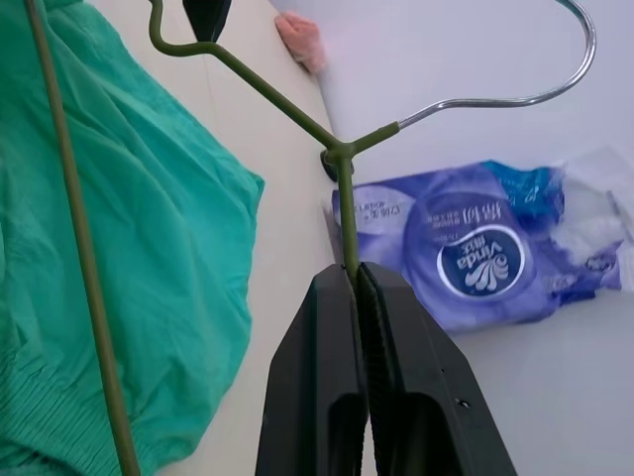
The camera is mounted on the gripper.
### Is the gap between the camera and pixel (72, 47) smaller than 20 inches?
Yes

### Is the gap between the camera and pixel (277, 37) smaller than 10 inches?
No

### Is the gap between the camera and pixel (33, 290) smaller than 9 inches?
Yes

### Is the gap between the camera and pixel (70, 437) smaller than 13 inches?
Yes

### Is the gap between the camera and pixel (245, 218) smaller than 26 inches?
Yes

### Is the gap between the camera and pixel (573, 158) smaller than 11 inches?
No

